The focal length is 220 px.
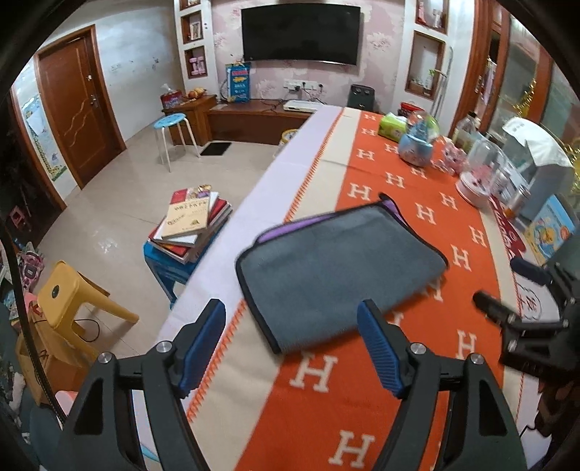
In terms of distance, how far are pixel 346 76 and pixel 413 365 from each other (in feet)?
7.37

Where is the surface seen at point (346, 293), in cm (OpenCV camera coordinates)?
(7.6, 6.3, 28.3)

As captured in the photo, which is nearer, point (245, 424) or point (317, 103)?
point (245, 424)

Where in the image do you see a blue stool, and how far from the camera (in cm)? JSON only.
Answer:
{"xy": [163, 264], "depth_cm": 65.3}

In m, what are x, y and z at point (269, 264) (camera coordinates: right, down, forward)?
(-0.028, 0.027, 0.315)

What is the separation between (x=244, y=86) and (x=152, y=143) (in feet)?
4.59

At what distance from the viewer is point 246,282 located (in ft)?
0.96

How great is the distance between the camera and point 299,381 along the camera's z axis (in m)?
0.23

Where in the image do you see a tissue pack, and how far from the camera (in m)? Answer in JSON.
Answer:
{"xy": [393, 125], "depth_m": 0.566}

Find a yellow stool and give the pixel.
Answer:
(73, 297)

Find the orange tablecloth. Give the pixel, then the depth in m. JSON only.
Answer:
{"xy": [363, 399], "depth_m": 0.210}

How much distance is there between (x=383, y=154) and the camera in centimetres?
54.3

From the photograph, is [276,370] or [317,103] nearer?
[276,370]

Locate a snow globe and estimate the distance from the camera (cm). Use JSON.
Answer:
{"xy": [417, 141], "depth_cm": 46.8}

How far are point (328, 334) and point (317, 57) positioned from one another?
7.126ft

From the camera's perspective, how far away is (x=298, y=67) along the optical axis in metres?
1.63

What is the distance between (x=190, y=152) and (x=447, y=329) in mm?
2416

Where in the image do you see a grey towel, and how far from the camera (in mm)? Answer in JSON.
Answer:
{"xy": [334, 268], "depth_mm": 310}

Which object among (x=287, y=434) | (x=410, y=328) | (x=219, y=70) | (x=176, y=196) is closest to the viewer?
(x=287, y=434)

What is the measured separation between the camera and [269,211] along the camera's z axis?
397 millimetres

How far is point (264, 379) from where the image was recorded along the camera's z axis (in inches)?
9.05

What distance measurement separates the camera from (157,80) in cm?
226.0

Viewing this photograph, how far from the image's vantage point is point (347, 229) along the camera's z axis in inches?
14.03
